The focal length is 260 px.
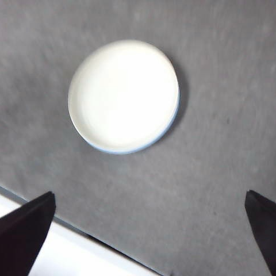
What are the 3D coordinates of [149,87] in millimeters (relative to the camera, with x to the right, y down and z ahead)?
(21, -92, 468)

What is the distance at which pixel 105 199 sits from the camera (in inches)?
17.16

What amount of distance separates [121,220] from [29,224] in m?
0.33

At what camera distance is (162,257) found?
381 millimetres

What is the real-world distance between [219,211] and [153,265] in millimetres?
126

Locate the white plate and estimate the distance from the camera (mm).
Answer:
(123, 95), 482 mm

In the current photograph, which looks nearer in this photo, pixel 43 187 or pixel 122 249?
pixel 122 249

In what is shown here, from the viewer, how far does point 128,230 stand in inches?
16.07

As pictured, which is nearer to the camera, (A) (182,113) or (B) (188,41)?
(A) (182,113)

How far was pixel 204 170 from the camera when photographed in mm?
403

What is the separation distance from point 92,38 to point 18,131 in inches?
9.82

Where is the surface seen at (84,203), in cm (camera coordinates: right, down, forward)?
(-9.1, 11.1, 44.5)

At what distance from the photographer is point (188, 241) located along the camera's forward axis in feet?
1.24

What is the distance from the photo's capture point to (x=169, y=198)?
15.97 inches

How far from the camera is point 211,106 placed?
1.428 feet

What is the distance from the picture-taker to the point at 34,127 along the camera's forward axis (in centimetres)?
52.7

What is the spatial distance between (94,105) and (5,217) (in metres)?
0.41
